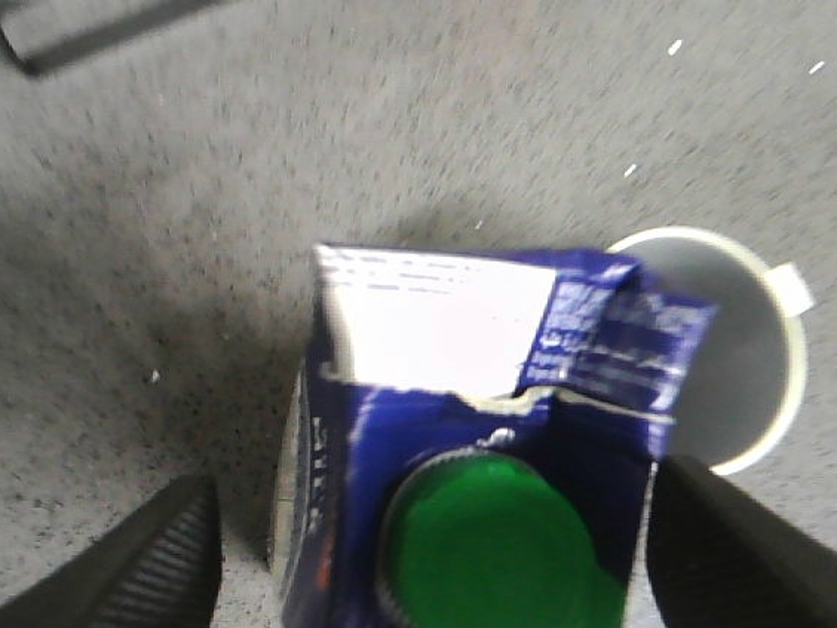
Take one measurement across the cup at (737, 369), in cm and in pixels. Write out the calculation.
Physical size ~ 8.2 cm
Endpoints: (697, 229), (763, 456)
Size in the image = sqrt((763 - 697)**2 + (456 - 229)**2) = 236 px
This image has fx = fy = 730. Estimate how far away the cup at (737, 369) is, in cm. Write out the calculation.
Depth = focal length * physical size / size in the image = 730 * 8.2 / 236 = 25.4 cm
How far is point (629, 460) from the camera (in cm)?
12.4
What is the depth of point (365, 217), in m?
0.34
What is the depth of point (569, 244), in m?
0.36
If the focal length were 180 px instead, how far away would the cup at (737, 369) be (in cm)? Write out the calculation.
Depth = focal length * physical size / size in the image = 180 * 8.2 / 236 = 6.3 cm
